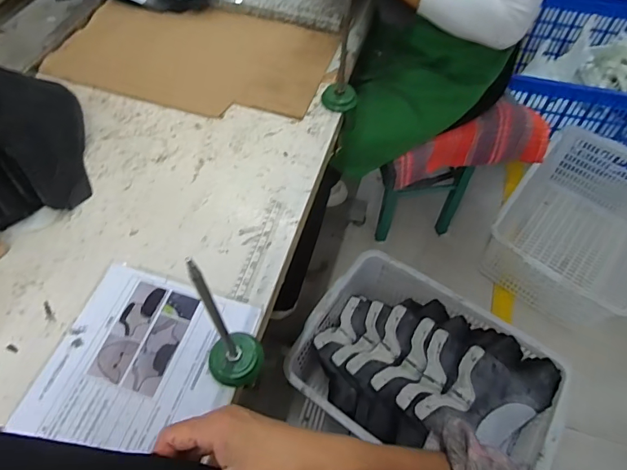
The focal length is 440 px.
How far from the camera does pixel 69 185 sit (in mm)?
630

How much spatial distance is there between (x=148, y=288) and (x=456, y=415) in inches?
29.57

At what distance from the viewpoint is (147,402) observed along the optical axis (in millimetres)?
493

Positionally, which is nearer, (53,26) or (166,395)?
(166,395)

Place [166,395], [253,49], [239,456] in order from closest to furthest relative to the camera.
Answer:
[239,456], [166,395], [253,49]

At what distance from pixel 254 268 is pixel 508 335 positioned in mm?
710

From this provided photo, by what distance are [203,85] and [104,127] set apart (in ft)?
0.564

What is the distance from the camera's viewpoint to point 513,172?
4.915 ft

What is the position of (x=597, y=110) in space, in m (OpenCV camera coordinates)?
(0.859, -0.375, 1.278)

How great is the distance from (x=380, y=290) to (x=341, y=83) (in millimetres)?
638

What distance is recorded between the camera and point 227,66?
76.9 centimetres

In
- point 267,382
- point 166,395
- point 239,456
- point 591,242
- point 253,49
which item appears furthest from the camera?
point 591,242

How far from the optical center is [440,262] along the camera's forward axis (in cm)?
142.5

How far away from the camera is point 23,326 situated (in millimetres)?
537

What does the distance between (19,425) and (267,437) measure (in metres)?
0.327

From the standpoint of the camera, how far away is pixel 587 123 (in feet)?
4.314

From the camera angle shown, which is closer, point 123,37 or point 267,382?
point 123,37

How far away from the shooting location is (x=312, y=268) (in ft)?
4.359

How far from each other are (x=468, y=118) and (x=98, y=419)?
87.5 cm

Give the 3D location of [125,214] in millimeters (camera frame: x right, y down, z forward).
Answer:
(-261, -29, 619)

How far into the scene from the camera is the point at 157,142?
68.7cm

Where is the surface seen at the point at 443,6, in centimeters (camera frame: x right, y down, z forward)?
(21.1, -37.1, 69.4)
